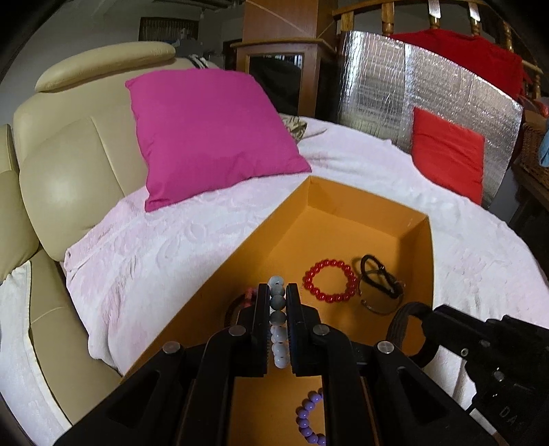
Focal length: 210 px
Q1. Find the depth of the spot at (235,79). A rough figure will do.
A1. 44 cm

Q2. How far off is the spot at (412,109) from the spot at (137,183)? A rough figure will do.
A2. 113 cm

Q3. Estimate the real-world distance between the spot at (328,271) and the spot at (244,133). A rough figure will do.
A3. 33 cm

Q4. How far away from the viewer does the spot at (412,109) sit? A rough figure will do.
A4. 71 cm

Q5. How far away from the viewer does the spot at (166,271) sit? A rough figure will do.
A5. 25 cm

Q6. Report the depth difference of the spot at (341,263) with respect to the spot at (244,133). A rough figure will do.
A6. -15 cm

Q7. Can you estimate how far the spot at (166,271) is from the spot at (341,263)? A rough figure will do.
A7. 23 cm

